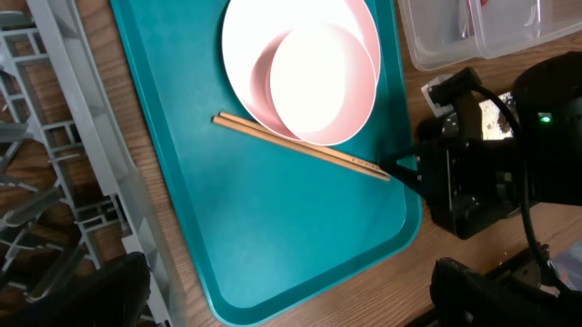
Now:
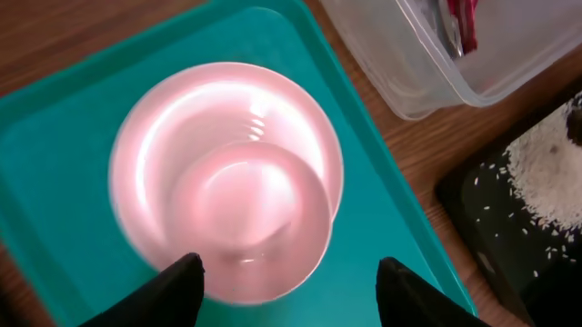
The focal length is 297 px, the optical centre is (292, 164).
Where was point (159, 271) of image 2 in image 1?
[239, 103]
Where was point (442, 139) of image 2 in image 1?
hidden
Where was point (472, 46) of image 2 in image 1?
[471, 36]
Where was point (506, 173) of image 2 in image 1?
hidden
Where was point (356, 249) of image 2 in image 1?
[362, 147]
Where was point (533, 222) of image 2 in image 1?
hidden
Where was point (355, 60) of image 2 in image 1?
[399, 13]
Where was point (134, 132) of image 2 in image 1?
out of view
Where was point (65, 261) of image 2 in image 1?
[156, 72]
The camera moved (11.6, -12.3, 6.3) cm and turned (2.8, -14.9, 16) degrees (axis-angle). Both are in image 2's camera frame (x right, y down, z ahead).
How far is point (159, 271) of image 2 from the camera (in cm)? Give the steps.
In image 1: (239, 103)
Lens distortion: small
Corrected for the turn = (239, 103) rotated by (-2.8, 14.9, -16) degrees = (304, 125)
Shift in y = 125 - 271 = -146 px
Pixels from centre = 125 - 164 = -39 px
Depth = (focal length · move down - pixels from centre · move ahead) / shift = (297 · (-12.3) - (-39) · 6.3) / (-146) = (-3653.1 - (-245.7)) / (-146) = -3407.4 / (-146) = 23.3 cm
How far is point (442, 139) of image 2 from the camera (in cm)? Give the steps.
In image 1: hidden, so can't triangulate
Estimated depth ≈ 30.4 cm
